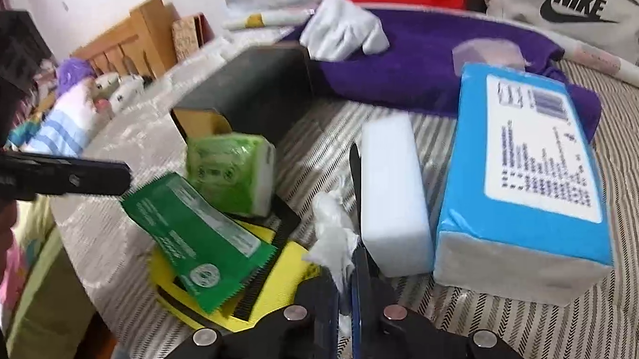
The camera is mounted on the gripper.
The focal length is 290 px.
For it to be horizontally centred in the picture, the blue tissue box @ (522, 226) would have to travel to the left.
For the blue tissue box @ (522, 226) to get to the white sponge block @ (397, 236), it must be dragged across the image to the left.
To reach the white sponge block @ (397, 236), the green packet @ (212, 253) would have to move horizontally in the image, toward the right.
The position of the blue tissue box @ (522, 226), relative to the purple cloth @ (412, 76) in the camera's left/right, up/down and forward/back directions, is 1.4 cm right, 11.0 cm down and 13.2 cm back.
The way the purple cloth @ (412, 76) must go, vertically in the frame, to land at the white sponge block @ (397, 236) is down.
